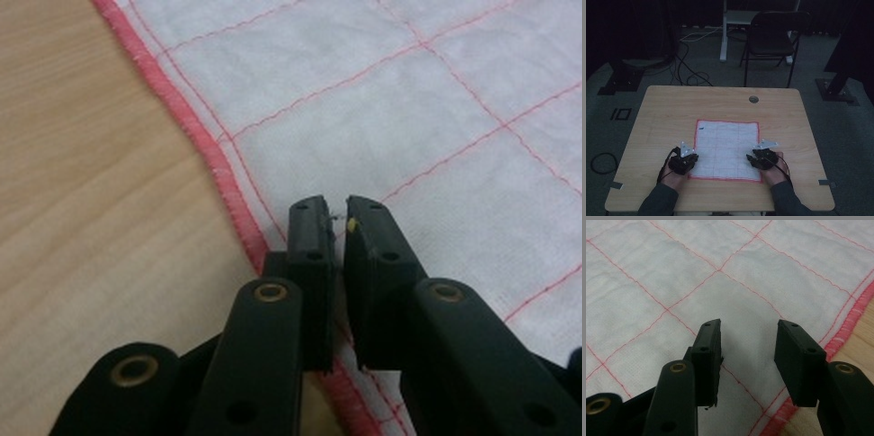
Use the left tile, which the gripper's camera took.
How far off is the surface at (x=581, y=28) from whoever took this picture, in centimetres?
About 15.1 cm.
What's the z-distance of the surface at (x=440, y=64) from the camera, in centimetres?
About 14.4 cm.
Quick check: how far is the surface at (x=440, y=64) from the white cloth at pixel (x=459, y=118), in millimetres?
About 26 mm.
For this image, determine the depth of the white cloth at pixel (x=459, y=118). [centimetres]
About 13.3 cm.
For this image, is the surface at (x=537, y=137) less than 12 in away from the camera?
Yes.
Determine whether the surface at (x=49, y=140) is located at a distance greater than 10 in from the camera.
No.
